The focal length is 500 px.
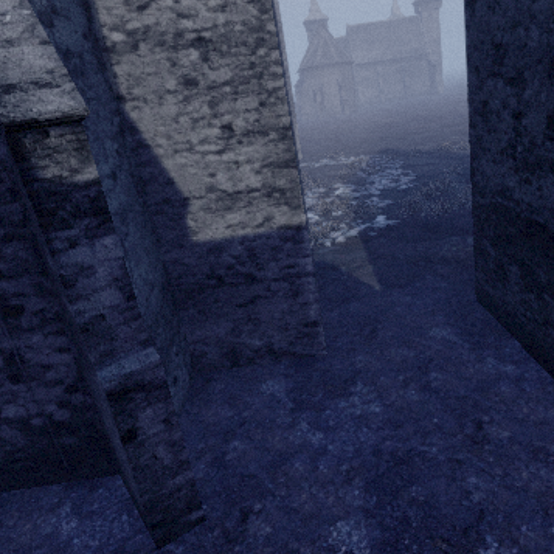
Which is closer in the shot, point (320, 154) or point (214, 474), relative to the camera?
point (214, 474)

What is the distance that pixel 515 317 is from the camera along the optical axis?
8.29 metres

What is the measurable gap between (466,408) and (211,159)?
5462 mm

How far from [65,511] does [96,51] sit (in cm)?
624

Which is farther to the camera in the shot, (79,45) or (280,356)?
(280,356)

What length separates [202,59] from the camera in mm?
7485

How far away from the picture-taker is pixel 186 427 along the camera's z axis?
26.3 ft

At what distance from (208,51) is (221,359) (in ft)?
17.2

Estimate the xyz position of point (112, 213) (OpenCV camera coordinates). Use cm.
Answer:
(-218, -87, 685)

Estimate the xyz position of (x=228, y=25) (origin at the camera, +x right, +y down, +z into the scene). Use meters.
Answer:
(-0.68, -3.71, 7.29)

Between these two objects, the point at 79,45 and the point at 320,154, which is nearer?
the point at 79,45

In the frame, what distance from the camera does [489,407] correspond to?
702 cm

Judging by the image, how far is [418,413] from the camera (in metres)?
7.21

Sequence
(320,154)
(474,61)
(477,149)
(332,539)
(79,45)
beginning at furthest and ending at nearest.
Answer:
(320,154) → (477,149) → (474,61) → (79,45) → (332,539)

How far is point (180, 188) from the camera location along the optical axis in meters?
8.21

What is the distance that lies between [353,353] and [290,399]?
1.65 m

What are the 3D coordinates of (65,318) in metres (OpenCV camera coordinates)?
(-2.48, 0.49, 6.15)

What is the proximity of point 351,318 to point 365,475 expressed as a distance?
14.6ft

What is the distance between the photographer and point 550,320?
7.05 meters

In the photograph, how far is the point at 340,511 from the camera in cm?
588

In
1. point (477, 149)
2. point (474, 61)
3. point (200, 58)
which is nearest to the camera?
point (200, 58)

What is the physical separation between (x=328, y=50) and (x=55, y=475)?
7187 centimetres

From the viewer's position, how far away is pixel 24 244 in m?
6.09
